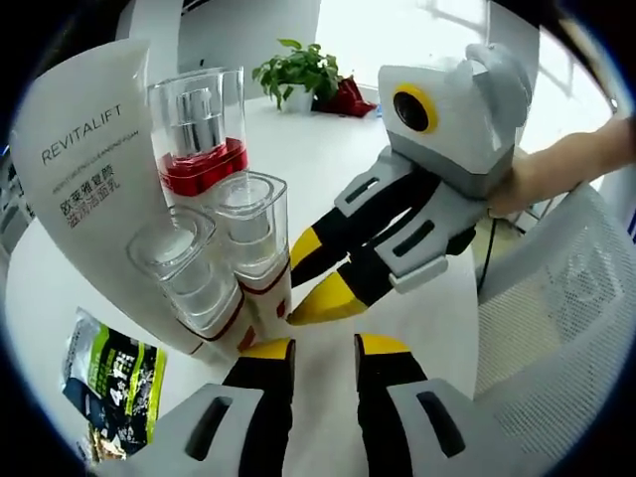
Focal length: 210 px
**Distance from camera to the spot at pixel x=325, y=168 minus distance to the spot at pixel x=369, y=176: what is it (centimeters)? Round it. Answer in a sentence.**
Along the optical axis, the spot at pixel x=325, y=168 is offset behind the spot at pixel x=369, y=176 by 23 centimetres.

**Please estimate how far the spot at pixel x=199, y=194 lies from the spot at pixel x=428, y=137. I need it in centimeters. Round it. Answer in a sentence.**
A string stretched from the spot at pixel x=199, y=194 to the spot at pixel x=428, y=137 would measure 11 centimetres.

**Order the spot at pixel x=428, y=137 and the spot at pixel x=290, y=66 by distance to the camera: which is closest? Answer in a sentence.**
Depth-wise, of the spot at pixel x=428, y=137 and the spot at pixel x=290, y=66, the nearer is the spot at pixel x=428, y=137.

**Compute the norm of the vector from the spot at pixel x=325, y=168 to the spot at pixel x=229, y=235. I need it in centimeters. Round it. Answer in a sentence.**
The spot at pixel x=325, y=168 and the spot at pixel x=229, y=235 are 33 centimetres apart.

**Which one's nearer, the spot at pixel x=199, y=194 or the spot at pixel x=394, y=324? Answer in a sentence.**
Depth-wise, of the spot at pixel x=199, y=194 and the spot at pixel x=394, y=324, the nearer is the spot at pixel x=199, y=194.

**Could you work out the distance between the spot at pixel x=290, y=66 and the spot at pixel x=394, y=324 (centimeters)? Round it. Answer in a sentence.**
The distance of the spot at pixel x=290, y=66 from the spot at pixel x=394, y=324 is about 88 centimetres.

